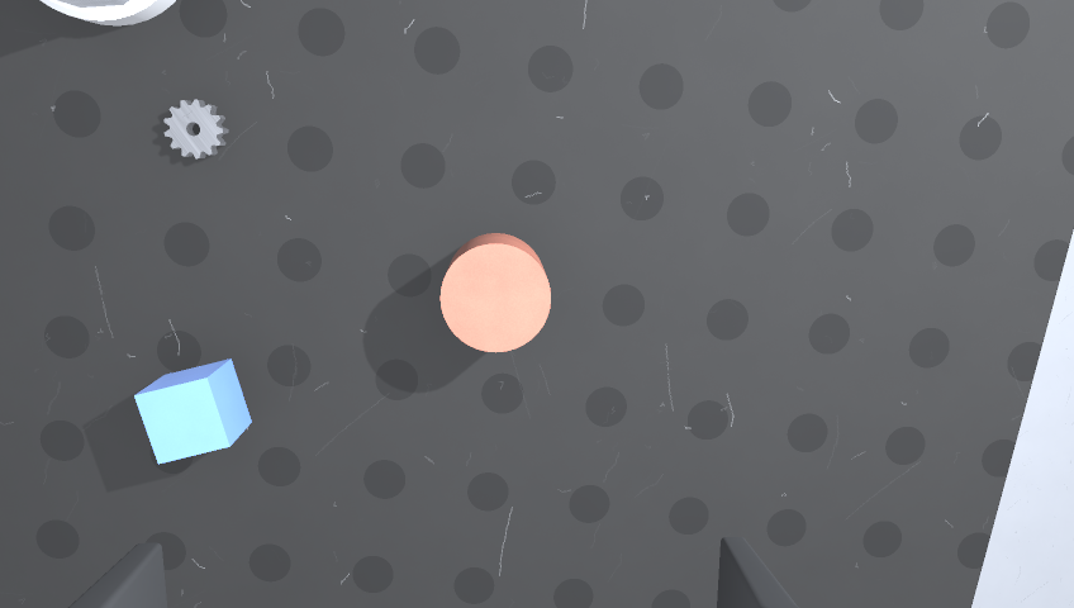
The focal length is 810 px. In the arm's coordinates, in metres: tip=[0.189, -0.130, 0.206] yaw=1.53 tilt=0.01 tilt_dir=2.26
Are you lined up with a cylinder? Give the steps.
Cylinder: pixel (495, 293)
Spot straight below the gripper: (479, 302)
Offset right in the picture ≈ 0.009 m
Offset up in the picture ≈ 0.004 m
Picture right, in the arm's axes = (cos(yaw), sin(yaw)) = (cos(1.53), sin(1.53)) = (0.041, 0.999)
Picture up, in the arm's axes = (-sin(yaw), cos(yaw)) = (-0.999, 0.041)
Move = offset right * picture right + offset up * picture up = 0.009 * (0.041, 0.999) + 0.004 * (-0.999, 0.041) = (-0.004, 0.009) m
Goal = tip + move = (0.189, -0.130) + (-0.004, 0.009) = (0.185, -0.121) m
Distance to move = sqrt((-0.004)^2 + 0.009^2) = 0.010 m
Lined up (within 0.02 m)? 0.010 < 0.02, so yes
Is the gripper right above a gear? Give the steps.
Gear: pixel (186, 123)
Spot straight below the gripper: (479, 302)
Offset right in the picture ≈ -0.149 m
Offset up in the picture ≈ 0.085 m
Picture right, in the arm's axes = (cos(yaw), sin(yaw)) = (cos(1.53), sin(1.53)) = (0.041, 0.999)
Picture up, in the arm's axes = (-sin(yaw), cos(yaw)) = (-0.999, 0.041)
Move = offset right * picture right + offset up * picture up = -0.149 * (0.041, 0.999) + 0.085 * (-0.999, 0.041) = (-0.091, -0.145) m
Goal = tip + move = (0.189, -0.130) + (-0.091, -0.145) = (0.098, -0.275) m
Distance to move = sqrt((-0.091)^2 + (-0.145)^2) = 0.171 m
Lined up (within 0.02 m)? 0.171 >= 0.02, so no
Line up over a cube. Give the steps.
Cube: pixel (194, 411)
Spot straight below the gripper: (479, 302)
Offset right in the picture ≈ -0.145 m
Offset up in the picture ≈ -0.058 m
Picture right, in the arm's axes = (cos(yaw), sin(yaw)) = (cos(1.53), sin(1.53)) = (0.041, 0.999)
Picture up, in the arm's axes = (-sin(yaw), cos(yaw)) = (-0.999, 0.041)
Move = offset right * picture right + offset up * picture up = -0.145 * (0.041, 0.999) + (-0.058) * (-0.999, 0.041) = (0.052, -0.147) m
Goal = tip + move = (0.189, -0.130) + (0.052, -0.147) = (0.241, -0.277) m
Distance to move = sqrt(0.052^2 + (-0.147)^2) = 0.156 m
Lined up before moving (within 0.02 m)? 0.156 >= 0.02, so no
